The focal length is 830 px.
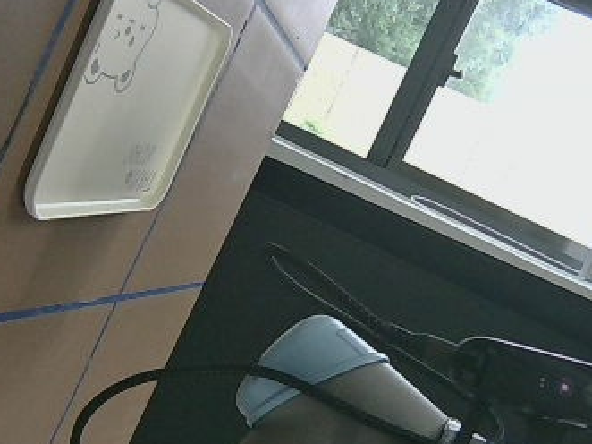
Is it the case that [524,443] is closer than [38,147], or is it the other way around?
[524,443]

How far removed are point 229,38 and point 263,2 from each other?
128 mm

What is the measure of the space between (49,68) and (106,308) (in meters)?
0.43

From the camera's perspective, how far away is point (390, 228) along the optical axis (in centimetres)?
219.0

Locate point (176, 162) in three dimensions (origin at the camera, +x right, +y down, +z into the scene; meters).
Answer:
(-0.137, -0.068, 0.961)

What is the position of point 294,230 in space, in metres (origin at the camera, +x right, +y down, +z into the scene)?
(-0.004, 0.022, 2.189)

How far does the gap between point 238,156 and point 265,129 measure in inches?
3.99

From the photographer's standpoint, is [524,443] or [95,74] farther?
[95,74]

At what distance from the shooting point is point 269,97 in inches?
49.31

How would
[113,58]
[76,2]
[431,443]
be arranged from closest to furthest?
[431,443]
[76,2]
[113,58]

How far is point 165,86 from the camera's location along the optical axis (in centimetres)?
85.0

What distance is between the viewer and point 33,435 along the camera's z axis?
0.95 m

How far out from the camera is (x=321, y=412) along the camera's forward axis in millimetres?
451

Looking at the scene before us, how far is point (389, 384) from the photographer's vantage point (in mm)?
459

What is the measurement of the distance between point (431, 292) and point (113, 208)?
4.734ft

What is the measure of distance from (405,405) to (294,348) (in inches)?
2.84

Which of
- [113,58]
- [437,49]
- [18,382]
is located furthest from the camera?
[437,49]

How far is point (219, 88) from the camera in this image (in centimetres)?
101.5

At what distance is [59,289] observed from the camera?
82.8cm

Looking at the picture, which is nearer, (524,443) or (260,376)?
(524,443)

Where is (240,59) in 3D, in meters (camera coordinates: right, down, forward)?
(-0.068, -0.200, 1.040)

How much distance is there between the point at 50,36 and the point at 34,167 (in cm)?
11.2

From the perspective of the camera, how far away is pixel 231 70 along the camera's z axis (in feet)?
3.37
